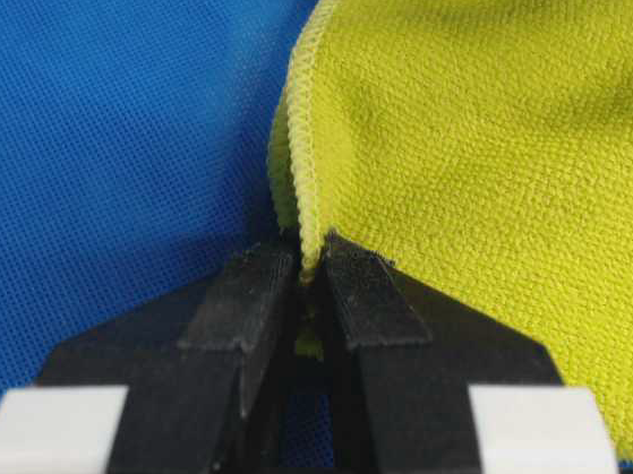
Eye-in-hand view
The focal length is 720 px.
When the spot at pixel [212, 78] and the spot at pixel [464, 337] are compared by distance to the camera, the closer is the spot at pixel [464, 337].
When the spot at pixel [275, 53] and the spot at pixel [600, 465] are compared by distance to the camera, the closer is the spot at pixel [600, 465].
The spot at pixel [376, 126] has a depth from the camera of 17.4 centimeters.
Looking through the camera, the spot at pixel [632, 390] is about 16.1 centimeters away.
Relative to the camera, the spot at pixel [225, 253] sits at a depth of 16.3 centimeters.
